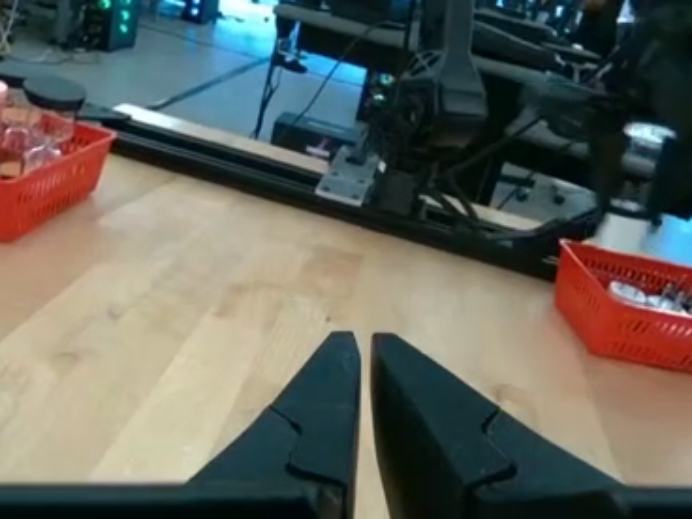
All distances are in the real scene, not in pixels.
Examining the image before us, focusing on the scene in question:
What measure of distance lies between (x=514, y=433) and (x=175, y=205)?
520 mm

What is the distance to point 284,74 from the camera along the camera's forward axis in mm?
1143

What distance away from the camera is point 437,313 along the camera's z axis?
1.659 ft

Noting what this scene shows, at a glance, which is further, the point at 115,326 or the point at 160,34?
the point at 160,34

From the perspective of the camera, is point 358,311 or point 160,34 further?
point 160,34

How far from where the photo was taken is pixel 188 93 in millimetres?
3647

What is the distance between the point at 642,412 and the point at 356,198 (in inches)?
12.70

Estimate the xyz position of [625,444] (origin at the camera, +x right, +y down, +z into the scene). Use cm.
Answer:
(18.3, 12.2, 41.4)

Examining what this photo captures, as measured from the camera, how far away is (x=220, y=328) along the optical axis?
410mm

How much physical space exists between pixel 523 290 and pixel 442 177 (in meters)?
0.144

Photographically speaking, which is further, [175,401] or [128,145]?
[128,145]

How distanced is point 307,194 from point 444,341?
229 millimetres

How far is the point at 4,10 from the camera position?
146.01 inches

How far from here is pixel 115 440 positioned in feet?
0.989

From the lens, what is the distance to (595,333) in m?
0.504

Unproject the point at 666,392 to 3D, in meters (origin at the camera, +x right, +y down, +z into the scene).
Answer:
(0.247, 0.102, 0.487)

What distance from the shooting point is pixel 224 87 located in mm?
3941

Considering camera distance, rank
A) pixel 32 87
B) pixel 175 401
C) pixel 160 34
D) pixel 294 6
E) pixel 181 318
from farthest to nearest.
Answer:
1. pixel 160 34
2. pixel 294 6
3. pixel 32 87
4. pixel 181 318
5. pixel 175 401

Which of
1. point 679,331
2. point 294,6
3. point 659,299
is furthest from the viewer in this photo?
point 294,6

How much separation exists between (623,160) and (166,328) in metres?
0.342

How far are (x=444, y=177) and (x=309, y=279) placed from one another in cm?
21.9

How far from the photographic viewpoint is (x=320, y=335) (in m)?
0.432

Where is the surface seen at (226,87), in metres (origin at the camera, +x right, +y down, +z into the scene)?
(-0.792, -1.135, 3.953)
